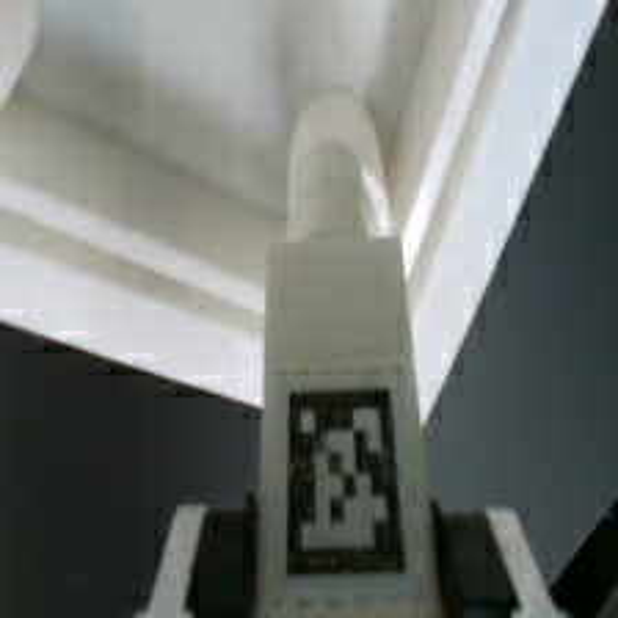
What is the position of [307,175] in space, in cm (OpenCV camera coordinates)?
(-0.1, -1.8, 10.7)

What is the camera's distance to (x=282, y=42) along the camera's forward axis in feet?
0.45

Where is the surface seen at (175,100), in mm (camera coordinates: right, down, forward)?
(-46, -38, 144)

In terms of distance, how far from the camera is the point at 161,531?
0.24 m

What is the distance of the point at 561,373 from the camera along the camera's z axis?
20.2cm

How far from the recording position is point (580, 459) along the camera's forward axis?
0.23 m

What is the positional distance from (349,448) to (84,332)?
111mm

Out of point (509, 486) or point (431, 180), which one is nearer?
point (431, 180)

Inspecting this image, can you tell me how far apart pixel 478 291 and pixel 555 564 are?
171mm

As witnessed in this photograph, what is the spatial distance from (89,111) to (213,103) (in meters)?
0.04

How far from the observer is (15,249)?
135mm

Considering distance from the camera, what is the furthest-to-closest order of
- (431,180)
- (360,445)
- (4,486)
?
(4,486), (431,180), (360,445)

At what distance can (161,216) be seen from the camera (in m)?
0.14

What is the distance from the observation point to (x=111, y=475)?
0.714 ft

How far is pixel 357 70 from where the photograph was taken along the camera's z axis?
0.466 feet

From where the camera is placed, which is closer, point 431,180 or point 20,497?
point 431,180

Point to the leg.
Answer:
[343, 304]

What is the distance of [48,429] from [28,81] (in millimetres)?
102
